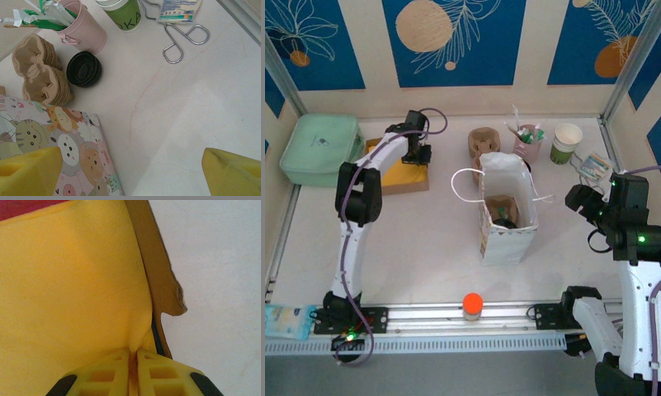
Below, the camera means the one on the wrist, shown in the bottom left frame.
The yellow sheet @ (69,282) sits 8 centimeters from the camera.
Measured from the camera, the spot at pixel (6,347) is 8 centimeters away.
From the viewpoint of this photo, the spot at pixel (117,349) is 9 centimeters away.
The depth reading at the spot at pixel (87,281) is 8 centimeters.
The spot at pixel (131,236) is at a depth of 8 centimeters.
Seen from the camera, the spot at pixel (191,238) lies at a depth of 10 centimeters.
